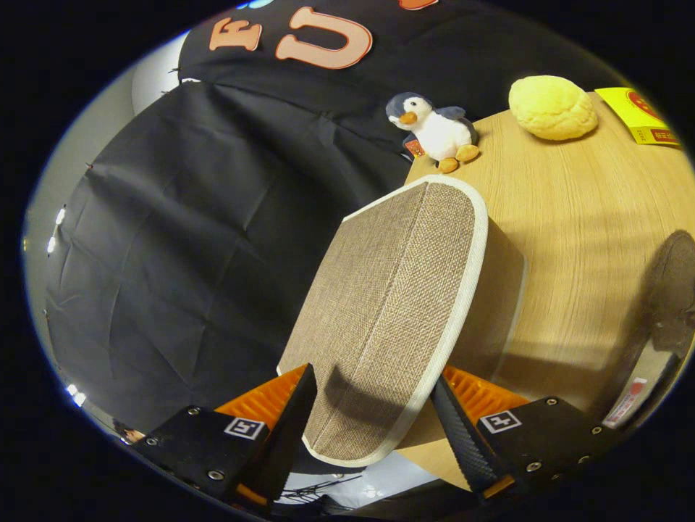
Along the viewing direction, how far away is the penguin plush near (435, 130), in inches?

approx. 16.1 in

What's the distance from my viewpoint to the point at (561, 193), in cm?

approx. 22.0 cm

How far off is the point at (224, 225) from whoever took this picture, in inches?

approx. 28.9 in

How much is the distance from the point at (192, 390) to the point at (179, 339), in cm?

approx. 22.5 cm

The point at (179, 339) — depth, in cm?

approx. 61.4 cm

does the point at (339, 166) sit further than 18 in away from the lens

yep

